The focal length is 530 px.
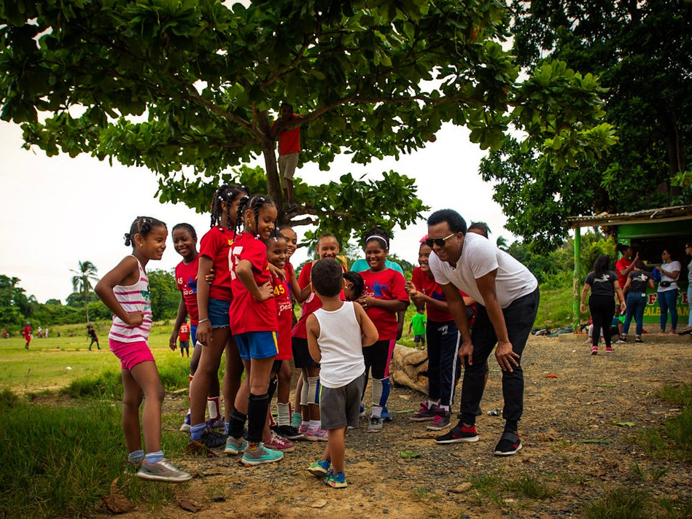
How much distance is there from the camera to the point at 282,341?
4504 millimetres

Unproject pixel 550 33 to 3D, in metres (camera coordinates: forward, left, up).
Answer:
(16.97, -6.44, 7.10)

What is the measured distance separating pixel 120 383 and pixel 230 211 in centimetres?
526

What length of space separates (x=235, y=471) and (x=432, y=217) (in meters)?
2.39

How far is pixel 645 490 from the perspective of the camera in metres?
3.09

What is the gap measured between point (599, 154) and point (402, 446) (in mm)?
3710

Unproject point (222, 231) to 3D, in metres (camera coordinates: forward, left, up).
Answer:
(4.39, 1.02, 0.23)

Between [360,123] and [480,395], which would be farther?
[360,123]

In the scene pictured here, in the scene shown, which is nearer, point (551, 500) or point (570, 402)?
point (551, 500)

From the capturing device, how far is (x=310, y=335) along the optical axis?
12.2 feet

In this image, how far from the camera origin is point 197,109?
5.74m

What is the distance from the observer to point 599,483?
3.32 meters

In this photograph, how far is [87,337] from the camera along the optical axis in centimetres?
4081

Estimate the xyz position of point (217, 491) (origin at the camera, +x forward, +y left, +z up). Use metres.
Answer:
(3.31, 0.80, -1.44)

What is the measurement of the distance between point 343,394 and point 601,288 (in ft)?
22.8

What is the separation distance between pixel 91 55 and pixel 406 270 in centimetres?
3347

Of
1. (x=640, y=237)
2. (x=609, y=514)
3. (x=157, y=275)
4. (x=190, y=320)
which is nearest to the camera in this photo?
(x=609, y=514)

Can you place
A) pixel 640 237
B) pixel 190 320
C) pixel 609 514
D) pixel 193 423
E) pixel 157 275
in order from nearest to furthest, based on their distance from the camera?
pixel 609 514 → pixel 193 423 → pixel 190 320 → pixel 640 237 → pixel 157 275

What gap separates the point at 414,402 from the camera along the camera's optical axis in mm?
6428

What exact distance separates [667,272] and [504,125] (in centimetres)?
724

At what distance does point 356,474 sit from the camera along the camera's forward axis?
3727 millimetres

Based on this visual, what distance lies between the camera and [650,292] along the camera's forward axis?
1373 cm

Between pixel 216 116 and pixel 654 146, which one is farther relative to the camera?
pixel 654 146
